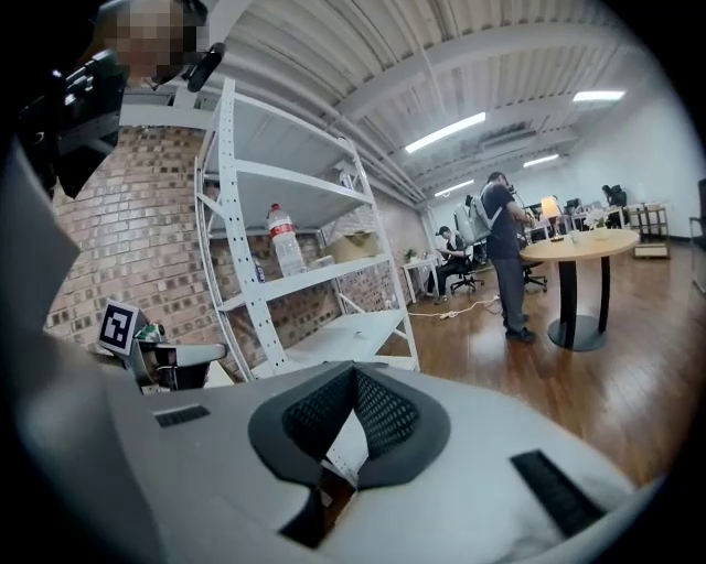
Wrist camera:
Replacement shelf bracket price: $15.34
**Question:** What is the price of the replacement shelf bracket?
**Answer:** The replacement shelf bracket costs $15.34.

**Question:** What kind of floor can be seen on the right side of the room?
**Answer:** It is a shiny brown wood-look floor.

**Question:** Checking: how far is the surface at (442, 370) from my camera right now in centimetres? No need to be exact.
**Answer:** Approx. 116 cm.

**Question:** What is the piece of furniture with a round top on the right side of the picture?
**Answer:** A round wooden-topped table

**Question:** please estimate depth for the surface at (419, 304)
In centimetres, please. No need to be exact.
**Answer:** Approx. 291 cm.

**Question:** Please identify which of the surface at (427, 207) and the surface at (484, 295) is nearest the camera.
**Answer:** The surface at (484, 295).

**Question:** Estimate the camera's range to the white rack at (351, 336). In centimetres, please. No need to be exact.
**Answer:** Approx. 96 cm.

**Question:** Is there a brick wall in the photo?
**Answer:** Yes, there is a brick wall on the left side.

